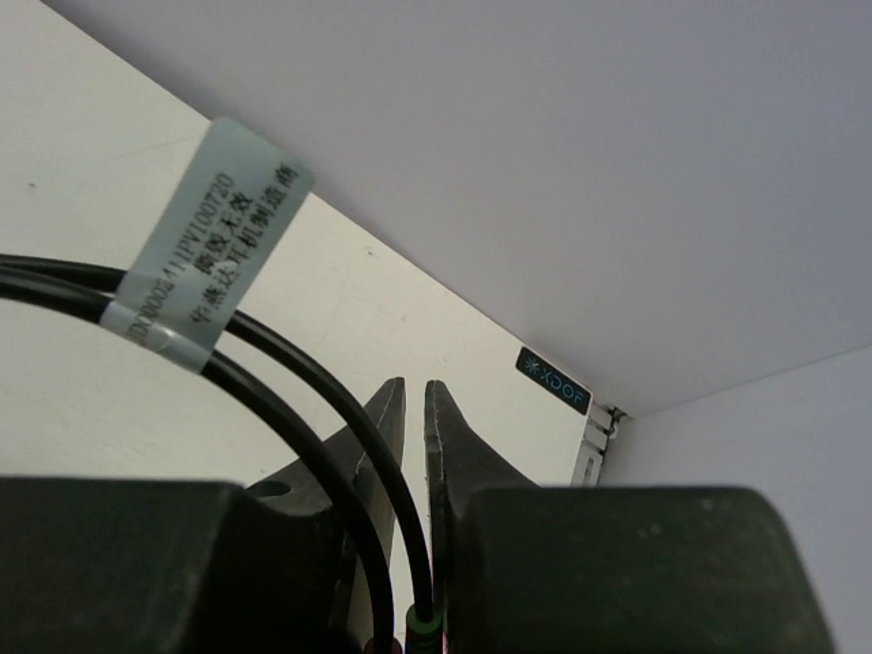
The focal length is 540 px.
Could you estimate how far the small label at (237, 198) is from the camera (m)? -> Somewhere near 0.062 meters.
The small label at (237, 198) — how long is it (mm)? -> About 28 millimeters, I think.
